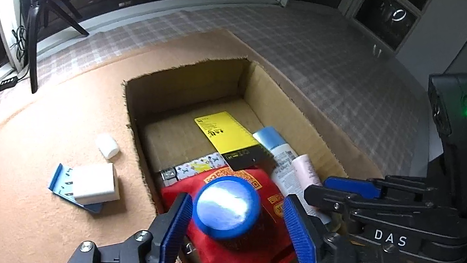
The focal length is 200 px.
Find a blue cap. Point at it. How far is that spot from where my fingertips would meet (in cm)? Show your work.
Where the fingertips would meet: at (237, 195), depth ≈ 13.1 cm
Blue cap: at (266, 136), depth ≈ 22.6 cm
Forward = object depth - fingertip depth = 22.6 - 13.1 = 9.5 cm
Right of the fingertips ≈ 3.3 cm
Down from the fingertips ≈ -4.2 cm
Total distance = sqrt(forward^2 + right^2 + down^2) = sqrt(9.5^2 + 3.3^2 + (-4.2)^2) = 10.9 cm
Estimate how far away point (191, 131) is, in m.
0.235
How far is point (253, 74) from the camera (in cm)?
25.6
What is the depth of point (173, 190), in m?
0.168
